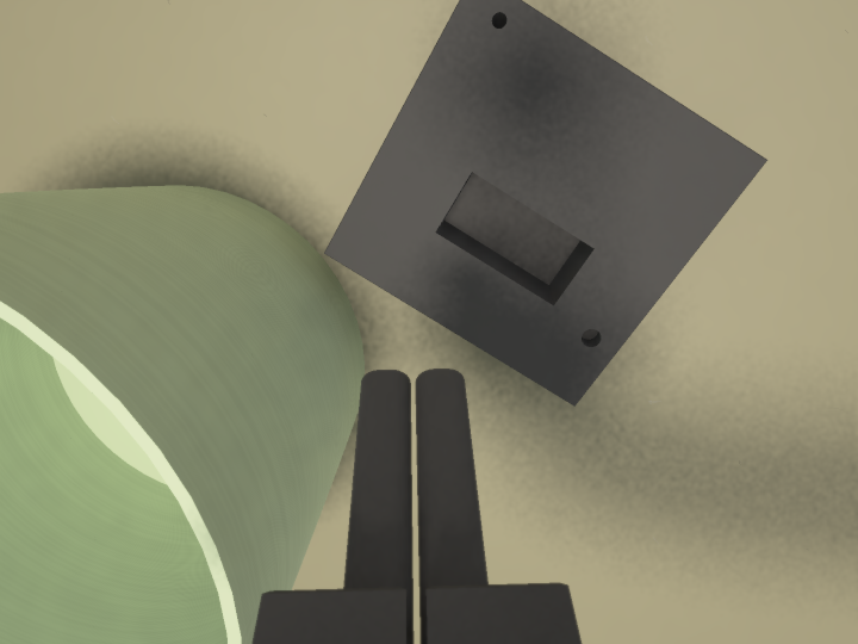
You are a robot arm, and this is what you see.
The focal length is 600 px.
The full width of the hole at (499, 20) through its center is 0.6 centimeters.
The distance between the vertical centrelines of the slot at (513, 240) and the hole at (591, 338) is 5.5 centimeters.
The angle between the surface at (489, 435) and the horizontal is 0°.
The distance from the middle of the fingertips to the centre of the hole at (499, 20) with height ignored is 9.7 centimeters.
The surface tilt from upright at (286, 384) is 4°.
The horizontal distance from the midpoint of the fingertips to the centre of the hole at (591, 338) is 6.7 centimeters.
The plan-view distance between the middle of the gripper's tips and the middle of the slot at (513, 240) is 2.6 centimeters.
